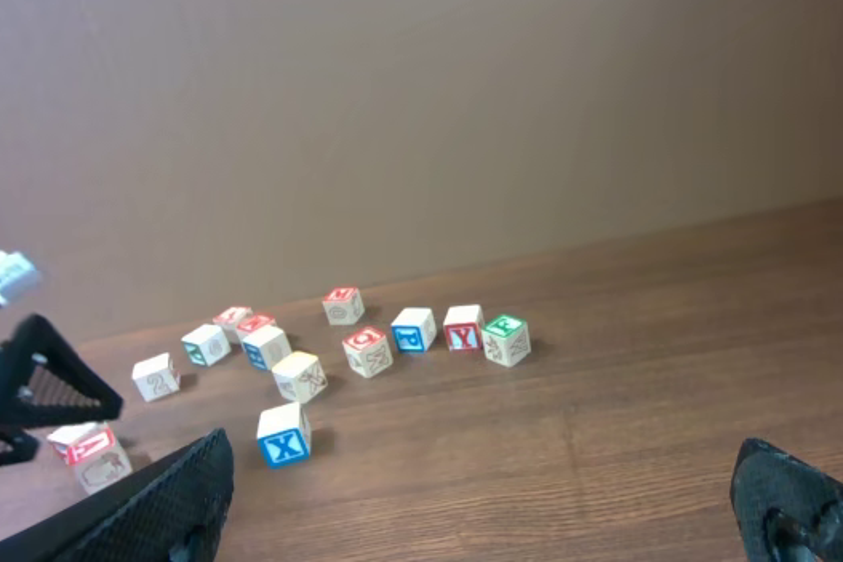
Looking at the image, is the blue-print cube at x=283, y=428 situated on the gripper's left or right?
left
From the fingertips, how far forward (along the gripper axis) is the red-faced cube at x=464, y=319 in inches? Leave out the unit.
13.1
Please report the left/right offset of the red-faced cube at x=464, y=319 from the gripper. Give it in inches. Leave out the unit. Count right as positive.
-0.7
